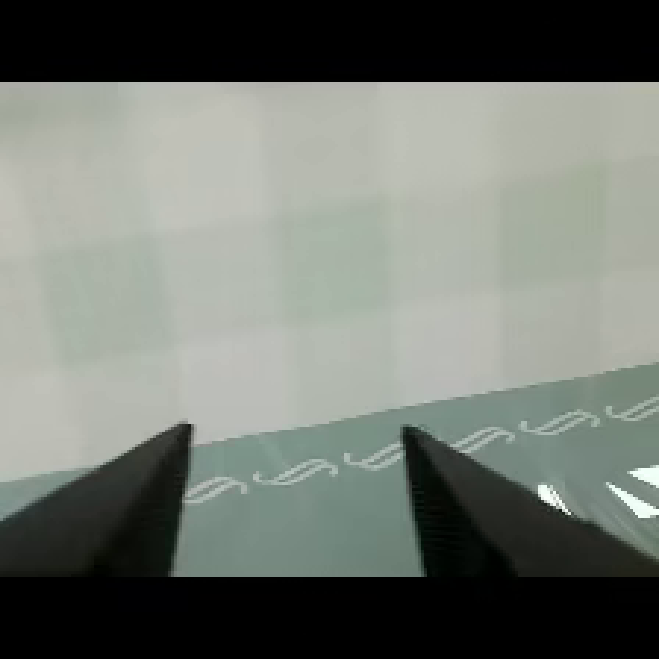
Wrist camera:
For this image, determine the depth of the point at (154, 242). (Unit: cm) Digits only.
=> 23.6
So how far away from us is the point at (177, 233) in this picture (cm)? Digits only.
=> 23.6
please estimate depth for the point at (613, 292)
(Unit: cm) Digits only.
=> 26.0
